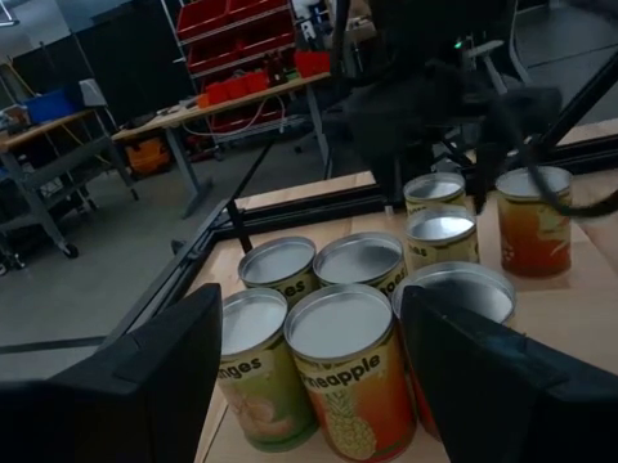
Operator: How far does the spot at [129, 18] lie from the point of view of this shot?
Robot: 357 cm
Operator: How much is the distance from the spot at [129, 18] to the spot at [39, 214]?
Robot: 187 cm
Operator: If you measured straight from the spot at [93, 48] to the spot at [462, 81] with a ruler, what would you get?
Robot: 415 cm
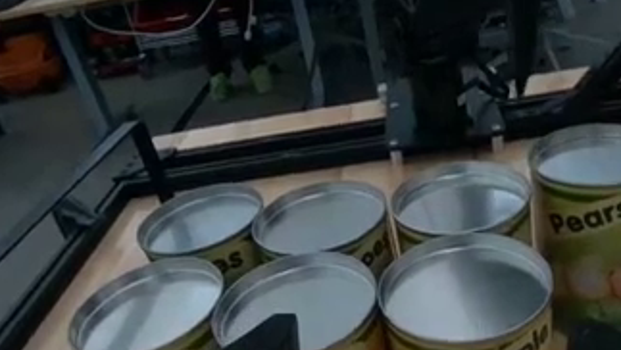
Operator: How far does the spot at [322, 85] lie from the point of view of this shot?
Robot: 341 cm
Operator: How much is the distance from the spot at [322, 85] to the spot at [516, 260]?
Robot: 321 cm
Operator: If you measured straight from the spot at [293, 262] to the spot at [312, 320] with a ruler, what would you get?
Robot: 4 cm
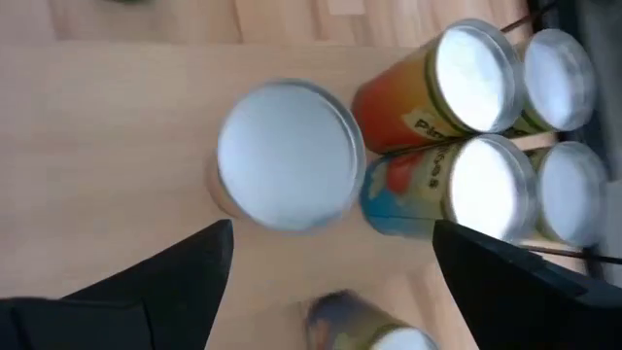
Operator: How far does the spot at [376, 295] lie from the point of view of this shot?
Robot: 31 cm
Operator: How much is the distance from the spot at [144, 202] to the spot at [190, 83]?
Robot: 9 cm
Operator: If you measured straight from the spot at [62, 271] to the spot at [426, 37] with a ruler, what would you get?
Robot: 40 cm
